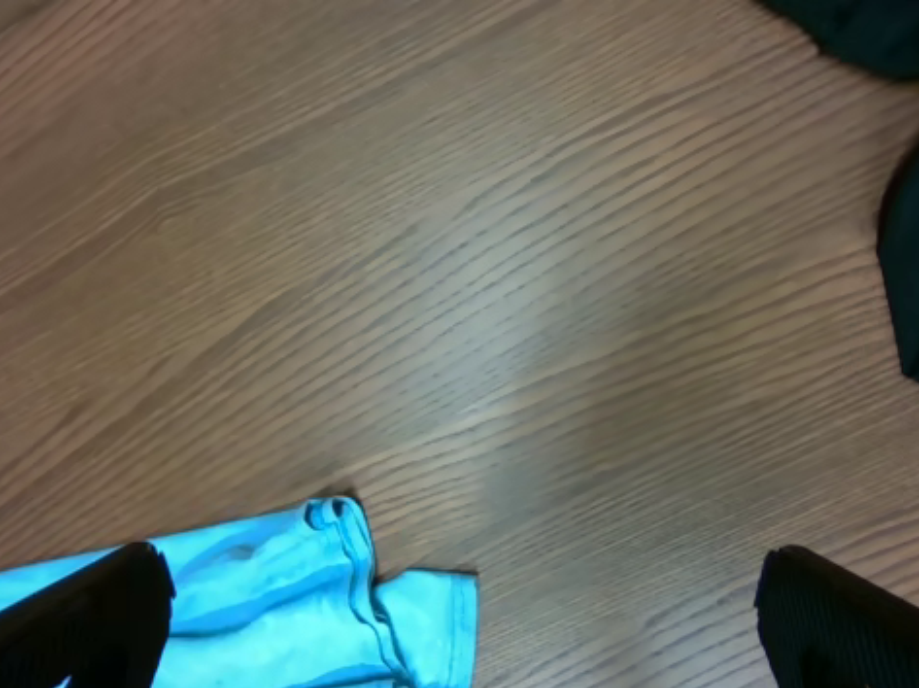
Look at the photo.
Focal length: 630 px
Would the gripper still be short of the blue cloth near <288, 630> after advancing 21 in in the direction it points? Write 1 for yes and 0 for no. 0
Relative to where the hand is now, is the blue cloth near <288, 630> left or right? Left
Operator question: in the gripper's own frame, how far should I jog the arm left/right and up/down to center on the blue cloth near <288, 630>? Left: 4.5 in, down: 10.4 in
